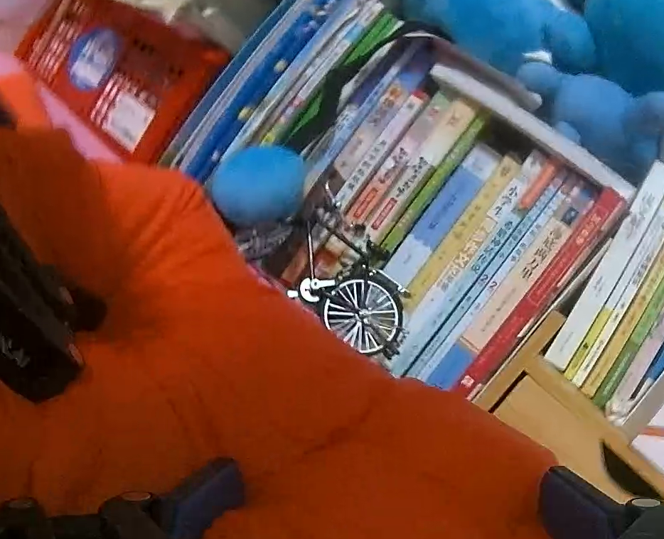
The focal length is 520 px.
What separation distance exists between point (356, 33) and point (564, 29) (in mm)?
179

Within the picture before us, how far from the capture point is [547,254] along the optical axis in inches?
15.50

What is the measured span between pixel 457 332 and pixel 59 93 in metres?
0.516

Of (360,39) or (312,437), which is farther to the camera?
(360,39)

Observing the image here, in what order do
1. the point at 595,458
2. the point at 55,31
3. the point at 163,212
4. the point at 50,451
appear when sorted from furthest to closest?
the point at 55,31, the point at 595,458, the point at 163,212, the point at 50,451

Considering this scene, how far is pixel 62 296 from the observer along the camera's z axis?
14.5 cm

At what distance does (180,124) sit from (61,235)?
0.331 m

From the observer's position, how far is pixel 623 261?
15.67 inches

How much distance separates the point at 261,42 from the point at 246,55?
19 mm

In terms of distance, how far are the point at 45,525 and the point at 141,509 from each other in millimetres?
19

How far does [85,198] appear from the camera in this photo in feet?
0.585

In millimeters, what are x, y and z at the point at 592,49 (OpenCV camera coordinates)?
(217, -200, 396)

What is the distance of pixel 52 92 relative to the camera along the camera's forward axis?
0.550 metres

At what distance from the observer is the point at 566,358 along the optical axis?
41.1 cm

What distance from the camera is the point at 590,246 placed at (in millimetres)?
354

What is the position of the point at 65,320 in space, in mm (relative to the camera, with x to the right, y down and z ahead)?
(-82, 13, 149)

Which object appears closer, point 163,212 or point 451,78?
point 163,212

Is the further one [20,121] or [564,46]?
[564,46]

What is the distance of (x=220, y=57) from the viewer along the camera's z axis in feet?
1.494

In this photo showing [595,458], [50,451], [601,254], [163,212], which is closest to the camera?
[50,451]

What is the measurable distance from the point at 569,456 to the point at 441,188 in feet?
0.777

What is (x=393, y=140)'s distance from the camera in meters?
0.442

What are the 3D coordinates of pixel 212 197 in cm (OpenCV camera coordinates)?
(-9.9, -6.0, 43.0)
